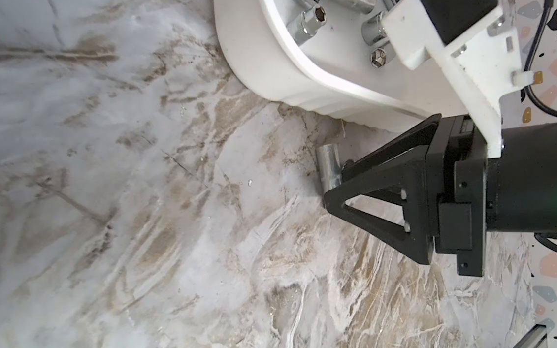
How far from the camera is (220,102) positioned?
8.69 inches

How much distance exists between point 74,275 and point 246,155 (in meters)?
0.12

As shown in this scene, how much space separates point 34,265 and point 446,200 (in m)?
0.20

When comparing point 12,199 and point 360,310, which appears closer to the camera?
point 12,199

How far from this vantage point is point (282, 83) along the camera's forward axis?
8.09 inches

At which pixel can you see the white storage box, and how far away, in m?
(278, 73), 0.196 m

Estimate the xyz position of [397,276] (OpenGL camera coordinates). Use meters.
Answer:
(0.118, -0.096, -0.315)

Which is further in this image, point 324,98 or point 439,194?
point 324,98

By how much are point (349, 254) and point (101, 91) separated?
20.6cm

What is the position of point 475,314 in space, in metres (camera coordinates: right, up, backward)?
(0.263, -0.175, -0.413)

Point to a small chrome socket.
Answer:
(332, 164)

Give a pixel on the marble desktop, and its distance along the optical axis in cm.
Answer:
(74,232), 16.0 cm

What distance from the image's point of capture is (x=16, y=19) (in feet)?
0.54

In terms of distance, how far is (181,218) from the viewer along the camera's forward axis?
19.3 cm

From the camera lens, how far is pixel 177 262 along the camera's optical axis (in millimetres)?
187

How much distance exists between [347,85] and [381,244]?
165 millimetres

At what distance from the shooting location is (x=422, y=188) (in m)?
0.18

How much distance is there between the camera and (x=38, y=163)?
0.16 metres

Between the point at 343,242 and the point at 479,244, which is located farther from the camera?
the point at 343,242

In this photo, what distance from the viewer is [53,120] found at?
0.537 ft
